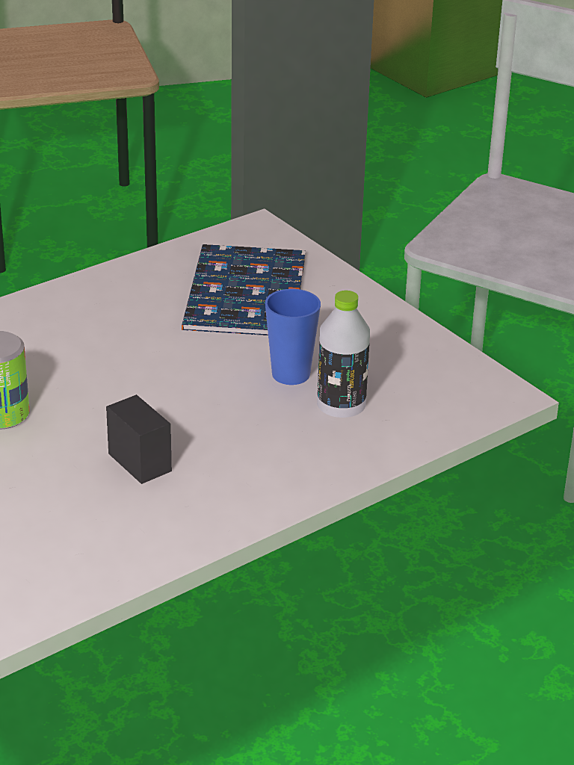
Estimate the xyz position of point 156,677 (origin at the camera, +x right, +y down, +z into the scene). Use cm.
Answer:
(-22.8, 51.7, 286.6)

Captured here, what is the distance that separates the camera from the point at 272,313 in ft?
7.101

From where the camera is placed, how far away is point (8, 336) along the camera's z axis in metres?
2.110

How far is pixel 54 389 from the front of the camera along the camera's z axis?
2.206 m

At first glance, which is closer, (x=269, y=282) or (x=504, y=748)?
(x=269, y=282)

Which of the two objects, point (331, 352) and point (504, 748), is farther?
point (504, 748)

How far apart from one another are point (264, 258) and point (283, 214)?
129.0 centimetres

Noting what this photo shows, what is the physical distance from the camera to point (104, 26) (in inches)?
161.92

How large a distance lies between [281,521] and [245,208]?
179.1cm

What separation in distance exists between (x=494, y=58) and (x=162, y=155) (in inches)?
44.66

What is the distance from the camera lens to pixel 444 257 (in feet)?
10.452

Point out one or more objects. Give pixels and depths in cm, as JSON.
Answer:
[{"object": "cup", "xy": [291, 333], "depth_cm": 217.1}, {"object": "bottle", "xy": [343, 358], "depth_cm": 211.5}]

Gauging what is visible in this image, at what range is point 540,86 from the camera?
4992mm

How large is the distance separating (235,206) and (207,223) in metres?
0.532

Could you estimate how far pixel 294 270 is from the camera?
8.079 ft

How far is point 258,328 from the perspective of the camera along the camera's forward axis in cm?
232.7

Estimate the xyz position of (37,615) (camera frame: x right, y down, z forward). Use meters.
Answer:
(-0.279, 0.261, 1.838)

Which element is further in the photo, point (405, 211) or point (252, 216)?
point (405, 211)
